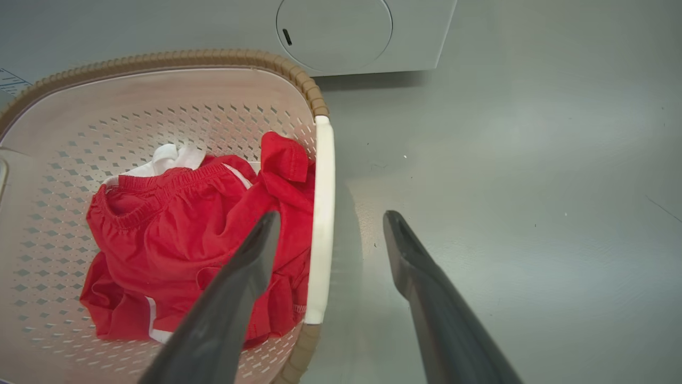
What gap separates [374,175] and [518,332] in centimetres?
21.0

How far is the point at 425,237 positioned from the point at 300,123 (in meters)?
0.17

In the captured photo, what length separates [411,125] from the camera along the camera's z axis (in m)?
0.31

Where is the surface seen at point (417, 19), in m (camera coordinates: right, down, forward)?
(0.068, -0.171, 0.229)

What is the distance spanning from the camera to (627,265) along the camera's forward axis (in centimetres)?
24.5

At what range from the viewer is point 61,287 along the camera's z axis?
23.8cm

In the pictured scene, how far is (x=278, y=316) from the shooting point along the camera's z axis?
0.21m

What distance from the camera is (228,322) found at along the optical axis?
61 millimetres

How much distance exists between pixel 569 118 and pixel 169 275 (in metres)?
0.45

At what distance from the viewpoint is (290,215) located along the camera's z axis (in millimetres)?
237

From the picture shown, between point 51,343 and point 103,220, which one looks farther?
point 103,220

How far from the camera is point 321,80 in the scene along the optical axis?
0.34 metres

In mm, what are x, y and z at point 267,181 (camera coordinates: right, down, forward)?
(-65, -28, 231)

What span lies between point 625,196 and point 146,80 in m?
0.46

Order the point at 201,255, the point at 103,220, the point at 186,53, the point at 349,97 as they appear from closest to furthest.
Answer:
the point at 186,53 → the point at 201,255 → the point at 103,220 → the point at 349,97

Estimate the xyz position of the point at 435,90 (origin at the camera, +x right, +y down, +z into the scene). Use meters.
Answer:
(0.115, -0.148, 0.318)

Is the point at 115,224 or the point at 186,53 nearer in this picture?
the point at 186,53

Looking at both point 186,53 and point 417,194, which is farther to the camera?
point 417,194

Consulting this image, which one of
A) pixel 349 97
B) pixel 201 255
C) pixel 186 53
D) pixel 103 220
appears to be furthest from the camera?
pixel 349 97

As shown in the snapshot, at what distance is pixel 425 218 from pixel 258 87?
20.1 cm

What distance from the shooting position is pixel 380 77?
0.33 meters

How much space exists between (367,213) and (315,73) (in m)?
0.16

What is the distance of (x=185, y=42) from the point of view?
0.838 feet
